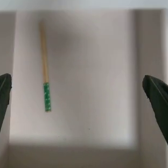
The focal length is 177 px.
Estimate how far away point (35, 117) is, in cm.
43.8
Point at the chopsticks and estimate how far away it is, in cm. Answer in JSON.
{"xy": [45, 68], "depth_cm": 44.7}
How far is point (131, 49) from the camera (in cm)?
44.1
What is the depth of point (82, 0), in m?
0.266
